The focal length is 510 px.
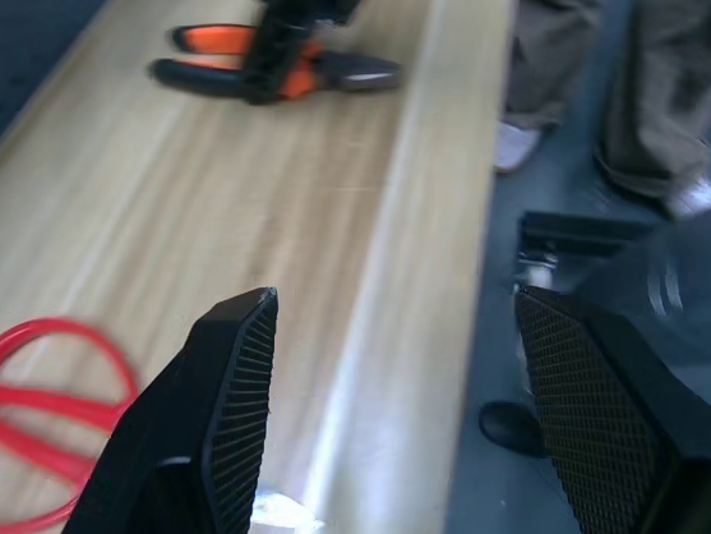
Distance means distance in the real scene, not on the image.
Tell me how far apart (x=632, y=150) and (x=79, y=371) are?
42.58 inches

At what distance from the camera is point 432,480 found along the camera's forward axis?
19.6cm

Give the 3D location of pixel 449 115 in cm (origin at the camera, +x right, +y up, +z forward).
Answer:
(5.5, 8.9, 29.2)

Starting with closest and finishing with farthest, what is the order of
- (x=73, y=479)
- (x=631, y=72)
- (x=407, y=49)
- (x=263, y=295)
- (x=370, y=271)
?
(x=263, y=295), (x=73, y=479), (x=370, y=271), (x=407, y=49), (x=631, y=72)

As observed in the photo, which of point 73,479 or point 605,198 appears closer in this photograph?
point 73,479

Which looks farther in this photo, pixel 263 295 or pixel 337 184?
pixel 337 184

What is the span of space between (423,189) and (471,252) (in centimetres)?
4.4

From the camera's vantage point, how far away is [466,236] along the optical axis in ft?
0.819

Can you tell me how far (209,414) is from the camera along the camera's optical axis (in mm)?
64

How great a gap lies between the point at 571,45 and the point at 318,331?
935mm

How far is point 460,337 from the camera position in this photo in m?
0.224

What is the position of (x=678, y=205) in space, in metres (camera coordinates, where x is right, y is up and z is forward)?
(0.672, 0.129, 1.034)

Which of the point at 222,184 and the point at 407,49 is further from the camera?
the point at 407,49

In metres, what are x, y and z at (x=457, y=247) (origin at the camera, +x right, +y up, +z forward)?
(0.050, 0.010, 0.247)

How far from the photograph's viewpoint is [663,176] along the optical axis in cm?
101.0

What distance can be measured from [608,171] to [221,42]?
38.82 inches

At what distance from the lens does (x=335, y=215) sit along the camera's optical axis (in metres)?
0.258

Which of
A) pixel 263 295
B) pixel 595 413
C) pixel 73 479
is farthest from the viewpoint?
pixel 73 479

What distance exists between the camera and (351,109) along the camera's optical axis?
29.5 cm

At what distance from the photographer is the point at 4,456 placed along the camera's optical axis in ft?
0.676

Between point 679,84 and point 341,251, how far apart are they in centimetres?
96.9

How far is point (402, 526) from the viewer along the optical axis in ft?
0.617

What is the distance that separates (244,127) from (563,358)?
24.9cm
